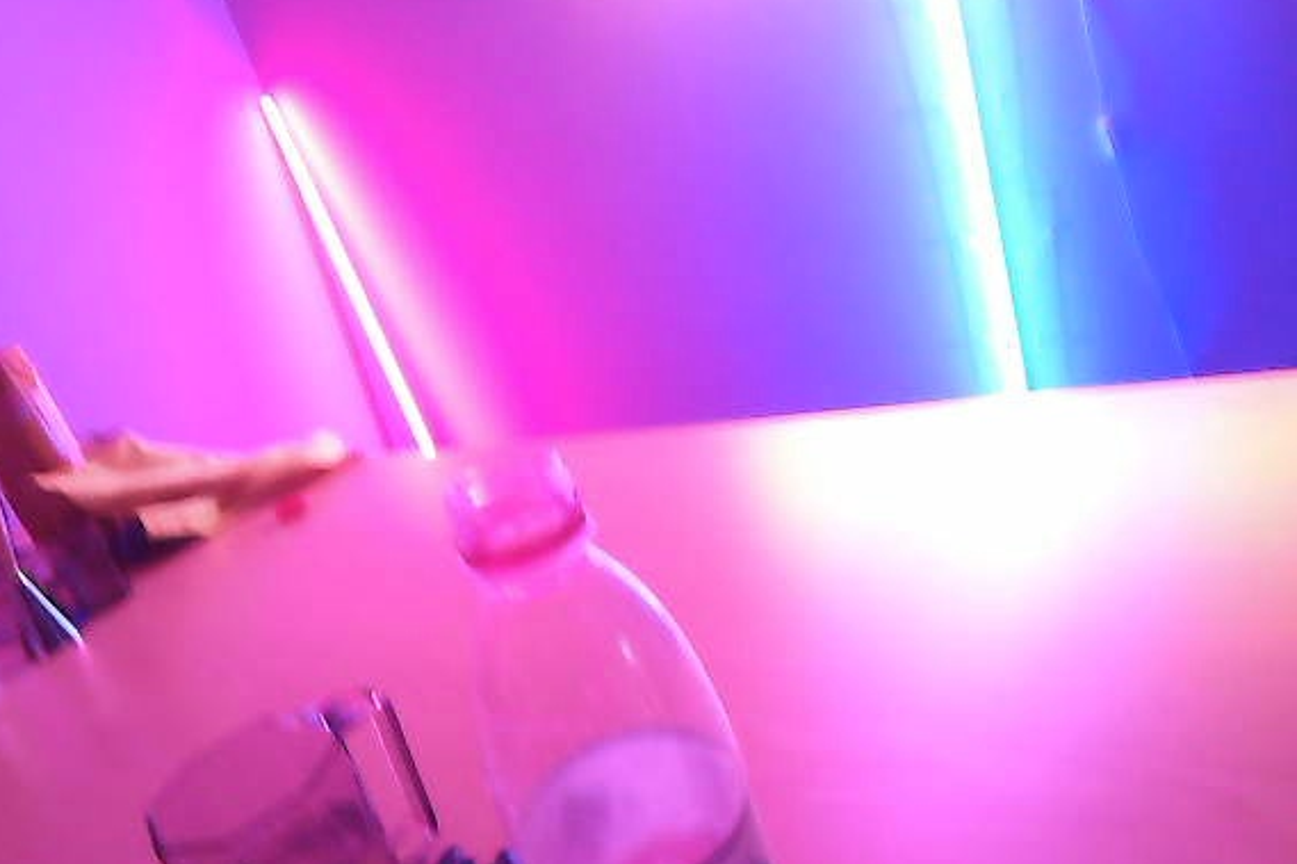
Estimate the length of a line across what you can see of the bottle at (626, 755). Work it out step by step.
Real size ≈ 6.3 cm
Edges: (495, 797), (728, 724)
Size in the image = √((728 − 495)² + (797 − 724)²) = 244 px
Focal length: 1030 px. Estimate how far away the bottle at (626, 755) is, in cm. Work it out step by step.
Depth = focal length × real size / size in the image = 1030 × 6.3 / 244 = 26.6 cm
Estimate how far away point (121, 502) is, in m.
1.07
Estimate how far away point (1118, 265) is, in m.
1.77
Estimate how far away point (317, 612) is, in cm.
82.1
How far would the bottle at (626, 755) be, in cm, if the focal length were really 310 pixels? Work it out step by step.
Depth = focal length × real size / size in the image = 310 × 6.3 / 244 = 8.0 cm
